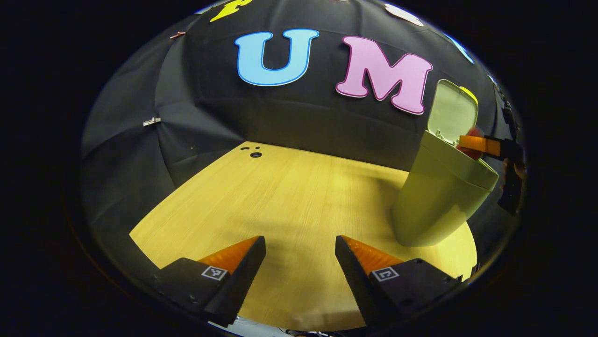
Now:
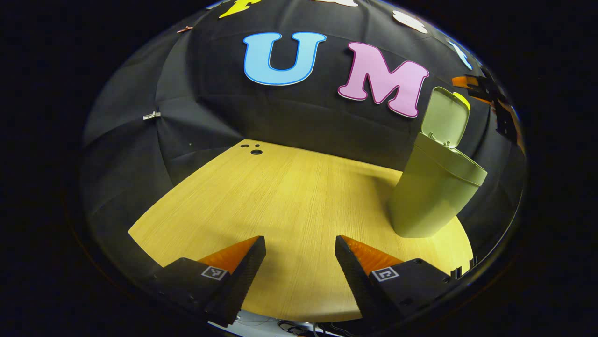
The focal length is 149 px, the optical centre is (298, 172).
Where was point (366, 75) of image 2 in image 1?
[365, 70]
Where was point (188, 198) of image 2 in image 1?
[185, 203]
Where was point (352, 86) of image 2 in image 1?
[351, 82]
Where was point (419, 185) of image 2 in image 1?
[425, 189]
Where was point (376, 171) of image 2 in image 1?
[381, 172]
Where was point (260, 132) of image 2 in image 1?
[261, 134]
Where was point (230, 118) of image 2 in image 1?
[229, 121]
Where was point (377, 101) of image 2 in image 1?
[379, 97]
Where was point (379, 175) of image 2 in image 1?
[384, 176]
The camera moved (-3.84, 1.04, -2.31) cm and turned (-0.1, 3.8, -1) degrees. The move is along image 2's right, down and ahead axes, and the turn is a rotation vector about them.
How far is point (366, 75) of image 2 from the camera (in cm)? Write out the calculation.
In image 1: (365, 70)
Lens distortion: too large to triangulate
Depth by eye ≈ 40.9 cm
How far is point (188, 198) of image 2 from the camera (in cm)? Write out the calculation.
In image 1: (185, 203)
Lens distortion: too large to triangulate
Depth by eye ≈ 34.3 cm
